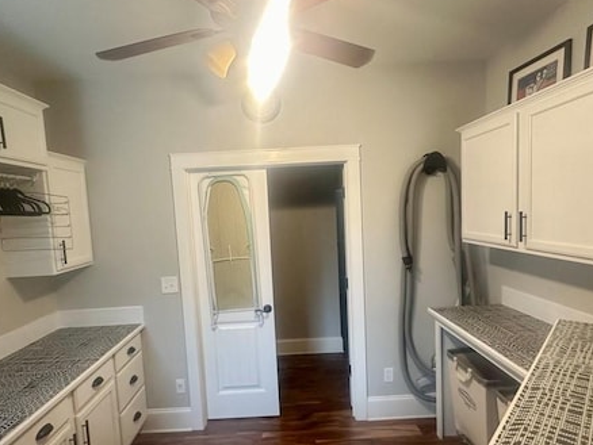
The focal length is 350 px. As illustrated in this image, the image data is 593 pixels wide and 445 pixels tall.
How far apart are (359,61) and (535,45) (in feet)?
4.09

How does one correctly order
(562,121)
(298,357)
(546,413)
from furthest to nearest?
(298,357) → (562,121) → (546,413)

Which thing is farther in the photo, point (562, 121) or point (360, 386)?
point (360, 386)

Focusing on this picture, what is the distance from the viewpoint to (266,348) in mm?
2826

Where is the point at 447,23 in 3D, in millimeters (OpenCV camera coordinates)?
(846, -1115, 2094)

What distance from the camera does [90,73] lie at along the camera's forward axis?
2450 millimetres

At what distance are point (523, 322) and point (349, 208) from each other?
1.29m

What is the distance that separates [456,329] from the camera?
6.84ft

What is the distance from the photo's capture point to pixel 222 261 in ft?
9.30

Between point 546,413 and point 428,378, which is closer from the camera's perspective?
point 546,413

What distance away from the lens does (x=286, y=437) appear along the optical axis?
2522 mm

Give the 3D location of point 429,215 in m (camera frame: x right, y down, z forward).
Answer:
(0.98, -0.04, 2.68)

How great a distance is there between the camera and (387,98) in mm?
2625

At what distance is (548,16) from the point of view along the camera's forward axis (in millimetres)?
2073

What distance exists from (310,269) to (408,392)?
5.99ft

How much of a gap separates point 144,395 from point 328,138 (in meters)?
2.33

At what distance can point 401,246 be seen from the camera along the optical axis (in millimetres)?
2661

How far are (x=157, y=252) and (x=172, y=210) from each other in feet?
1.11

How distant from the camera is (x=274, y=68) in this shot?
1644 mm

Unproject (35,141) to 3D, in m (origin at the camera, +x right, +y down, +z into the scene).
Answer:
(-1.50, -0.46, 2.01)

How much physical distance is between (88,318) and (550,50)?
3.43 m

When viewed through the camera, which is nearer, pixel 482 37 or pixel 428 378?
pixel 482 37

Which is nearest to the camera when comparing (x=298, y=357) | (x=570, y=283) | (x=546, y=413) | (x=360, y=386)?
(x=546, y=413)
